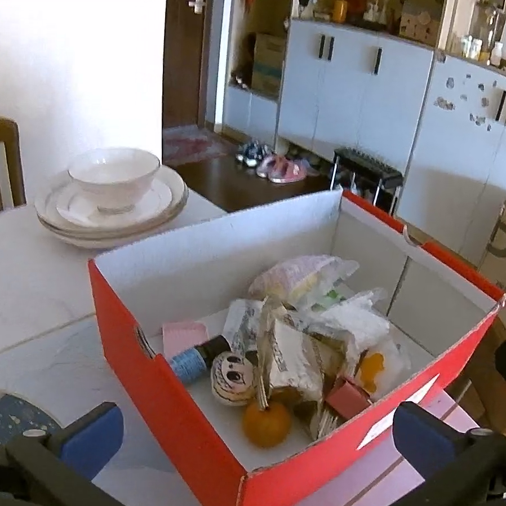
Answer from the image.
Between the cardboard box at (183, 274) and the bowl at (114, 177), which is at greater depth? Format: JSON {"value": "bowl"}
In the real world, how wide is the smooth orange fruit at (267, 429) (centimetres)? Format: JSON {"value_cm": 3.5}
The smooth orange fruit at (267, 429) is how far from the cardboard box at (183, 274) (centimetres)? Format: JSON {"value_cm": 15.2}
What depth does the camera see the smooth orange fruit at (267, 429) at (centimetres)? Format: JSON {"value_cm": 29.9}
